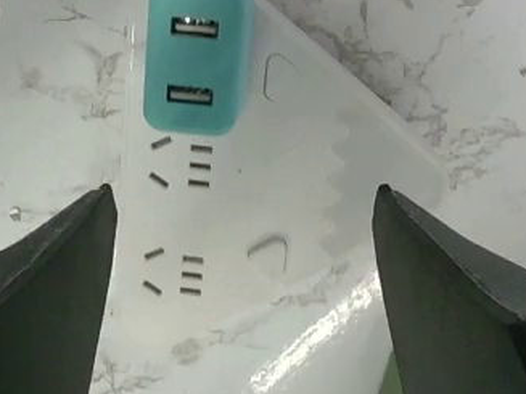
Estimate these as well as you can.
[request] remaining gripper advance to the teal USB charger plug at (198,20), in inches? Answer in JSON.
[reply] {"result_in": 1.8}
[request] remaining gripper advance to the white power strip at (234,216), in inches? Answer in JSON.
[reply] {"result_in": 1.5}
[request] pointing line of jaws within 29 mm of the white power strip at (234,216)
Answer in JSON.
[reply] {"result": false}
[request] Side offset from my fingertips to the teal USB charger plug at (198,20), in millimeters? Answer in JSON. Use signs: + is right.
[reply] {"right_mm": -12}
